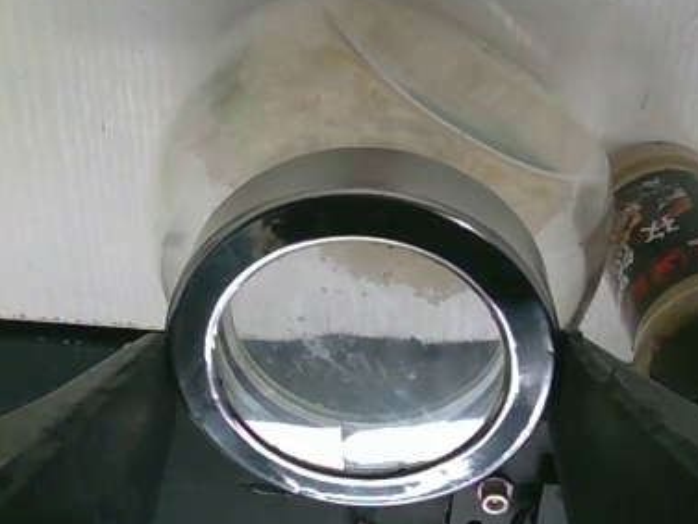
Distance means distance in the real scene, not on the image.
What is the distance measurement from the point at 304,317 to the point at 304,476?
31 mm

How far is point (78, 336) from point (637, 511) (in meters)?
0.220

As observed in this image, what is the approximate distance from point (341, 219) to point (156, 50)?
0.392ft

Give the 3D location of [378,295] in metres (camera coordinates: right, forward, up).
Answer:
(0.005, 0.138, -0.006)

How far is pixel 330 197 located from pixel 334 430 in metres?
0.047

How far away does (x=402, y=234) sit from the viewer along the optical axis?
5.00 inches

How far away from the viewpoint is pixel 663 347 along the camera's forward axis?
6.28 inches

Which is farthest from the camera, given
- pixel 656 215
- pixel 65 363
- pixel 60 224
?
pixel 65 363

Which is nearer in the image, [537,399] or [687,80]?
[537,399]

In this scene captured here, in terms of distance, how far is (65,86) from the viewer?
0.750ft

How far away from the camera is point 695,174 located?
209 mm

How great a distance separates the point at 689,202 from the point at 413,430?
3.79 inches

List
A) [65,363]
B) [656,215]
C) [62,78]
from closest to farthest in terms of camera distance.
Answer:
[656,215], [62,78], [65,363]

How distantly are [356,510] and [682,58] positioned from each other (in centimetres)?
19.7

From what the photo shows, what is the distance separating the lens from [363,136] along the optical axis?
155mm

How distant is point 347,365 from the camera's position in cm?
14.5

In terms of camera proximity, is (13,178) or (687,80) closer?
(687,80)

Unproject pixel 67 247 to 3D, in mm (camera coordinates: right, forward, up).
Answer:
(-90, 257, 5)

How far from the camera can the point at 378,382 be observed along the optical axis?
0.477ft

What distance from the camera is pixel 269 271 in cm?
13.4

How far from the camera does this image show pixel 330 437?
149 mm

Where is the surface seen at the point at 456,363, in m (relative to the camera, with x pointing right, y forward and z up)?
(0.019, 0.142, -0.018)
